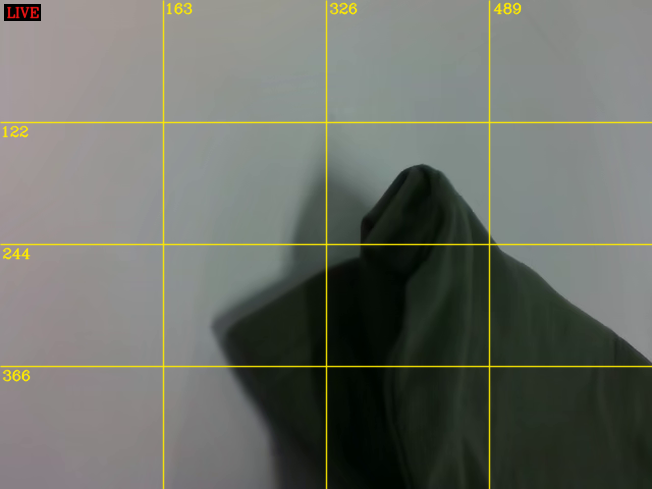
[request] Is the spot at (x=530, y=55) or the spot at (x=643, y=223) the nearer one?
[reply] Pretty sure it's the spot at (x=530, y=55).
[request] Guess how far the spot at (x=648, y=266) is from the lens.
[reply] Its depth is about 50.0 centimetres.
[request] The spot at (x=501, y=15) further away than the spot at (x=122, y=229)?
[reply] Yes.
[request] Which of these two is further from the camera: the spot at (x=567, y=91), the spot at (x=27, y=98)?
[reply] The spot at (x=567, y=91) is more distant.
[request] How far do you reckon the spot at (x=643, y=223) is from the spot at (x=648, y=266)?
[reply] About 4.1 centimetres, straight-line.
